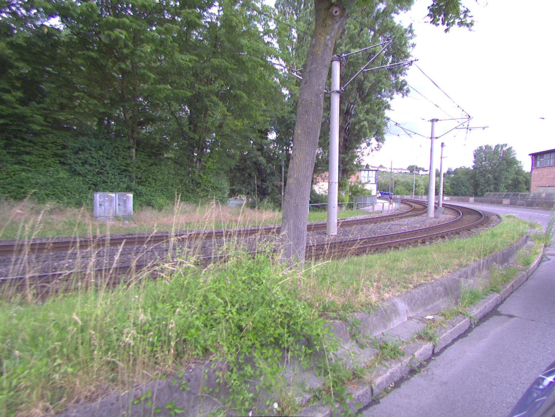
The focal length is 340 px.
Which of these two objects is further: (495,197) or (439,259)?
(495,197)

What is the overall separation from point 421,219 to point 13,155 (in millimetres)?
20820

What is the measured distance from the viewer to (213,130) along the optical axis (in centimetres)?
1963

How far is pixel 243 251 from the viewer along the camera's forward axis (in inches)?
342

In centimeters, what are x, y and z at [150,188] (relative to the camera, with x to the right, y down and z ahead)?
(-669, -104, 1799)

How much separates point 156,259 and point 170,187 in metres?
11.6

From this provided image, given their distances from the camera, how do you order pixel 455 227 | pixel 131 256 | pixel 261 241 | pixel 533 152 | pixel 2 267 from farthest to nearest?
pixel 533 152, pixel 455 227, pixel 131 256, pixel 2 267, pixel 261 241

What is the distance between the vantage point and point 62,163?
1551 cm

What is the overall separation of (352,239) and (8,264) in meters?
9.32

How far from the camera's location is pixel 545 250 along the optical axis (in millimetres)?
9966

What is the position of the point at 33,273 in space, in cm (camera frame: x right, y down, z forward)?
(-447, 114, 627)

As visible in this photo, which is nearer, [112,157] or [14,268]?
[14,268]

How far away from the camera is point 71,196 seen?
15.1 metres

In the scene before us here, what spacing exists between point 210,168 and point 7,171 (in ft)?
31.7

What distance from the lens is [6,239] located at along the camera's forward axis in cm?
986

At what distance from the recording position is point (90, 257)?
7.48 meters

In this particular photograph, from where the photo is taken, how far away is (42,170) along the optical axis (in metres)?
14.4

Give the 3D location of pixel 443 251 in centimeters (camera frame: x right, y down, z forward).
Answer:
(369, 91, 771)

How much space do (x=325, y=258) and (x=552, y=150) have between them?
6600 centimetres

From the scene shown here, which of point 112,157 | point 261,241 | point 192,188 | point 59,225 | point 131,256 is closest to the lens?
point 261,241

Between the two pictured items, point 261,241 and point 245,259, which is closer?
point 261,241

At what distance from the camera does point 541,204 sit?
42.3 meters

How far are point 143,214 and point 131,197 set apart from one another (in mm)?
2729
